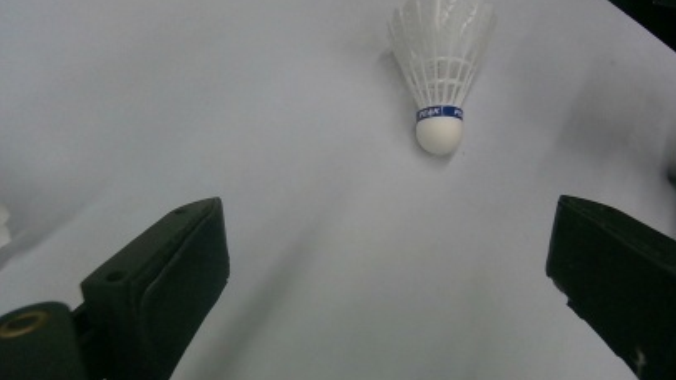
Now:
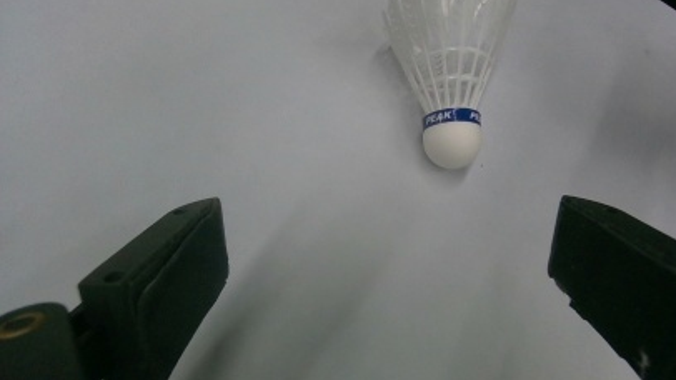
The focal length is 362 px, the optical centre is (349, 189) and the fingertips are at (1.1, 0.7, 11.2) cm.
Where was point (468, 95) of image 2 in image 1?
[454, 96]
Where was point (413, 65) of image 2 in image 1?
[411, 69]
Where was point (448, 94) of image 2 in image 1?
[438, 94]
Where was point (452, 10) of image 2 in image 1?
[443, 27]
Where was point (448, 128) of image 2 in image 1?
[436, 121]
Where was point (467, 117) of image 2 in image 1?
[451, 113]
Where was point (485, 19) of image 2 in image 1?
[469, 35]
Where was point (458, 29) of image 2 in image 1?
[447, 42]
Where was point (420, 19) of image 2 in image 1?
[418, 32]
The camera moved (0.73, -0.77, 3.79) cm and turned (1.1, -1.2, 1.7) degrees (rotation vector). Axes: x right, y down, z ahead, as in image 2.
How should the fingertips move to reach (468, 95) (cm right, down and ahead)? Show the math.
In image 1: (454, 96)
Lens distortion: small
Without the rotation = (454, 96) rotated by (-1.1, 1.2, -1.7) degrees = (459, 100)
Parallax in x = 459 - 468 = -9 px, too small to triangulate
Depth by eye ≈ 15.4 cm
Right of the camera = (x - centre x) × depth / focal length = (468 - 349) × 15.4 / 362 = 5.1 cm
Down from the camera = (y - centre y) × depth / focal length = (95 - 189) × 15.4 / 362 = -4.0 cm
Offset = (right, down, depth) - fingertips = (5.1, -4.0, 15.4) - (1.1, 0.7, 11.2) = (4.0, -4.7, 4.2) cm
Would closing now pinch that exact spot? no
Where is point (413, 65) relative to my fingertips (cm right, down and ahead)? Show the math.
In image 1: (411, 69)
Lens distortion: small
Without the rotation = (411, 69) rotated by (-1.1, 1.2, -1.7) degrees = (415, 74)
Parallax in y = 74 - 65 = 9 px, too small to triangulate
Depth by eye ≈ 16.3 cm
Right of the camera = (x - centre x) × depth / focal length = (413 - 349) × 16.3 / 362 = 2.9 cm
Down from the camera = (y - centre y) × depth / focal length = (65 - 189) × 16.3 / 362 = -5.6 cm
Offset = (right, down, depth) - fingertips = (2.9, -5.6, 16.3) - (1.1, 0.7, 11.2) = (1.8, -6.3, 5.1) cm
Would closing now pinch that exact spot? no
